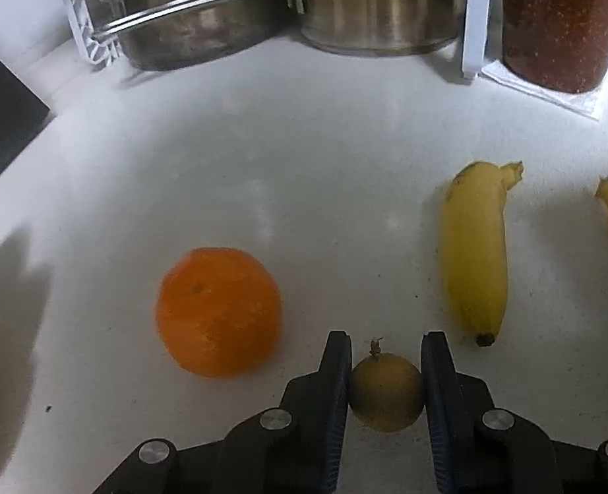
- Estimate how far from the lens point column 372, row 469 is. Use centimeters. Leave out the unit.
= 11.6
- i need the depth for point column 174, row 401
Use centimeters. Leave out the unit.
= 14.2
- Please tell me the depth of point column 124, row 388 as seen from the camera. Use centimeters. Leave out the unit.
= 14.8
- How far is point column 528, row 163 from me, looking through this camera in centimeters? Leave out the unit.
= 19.4
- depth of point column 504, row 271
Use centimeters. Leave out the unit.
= 13.3
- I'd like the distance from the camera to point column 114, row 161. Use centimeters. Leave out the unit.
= 25.7
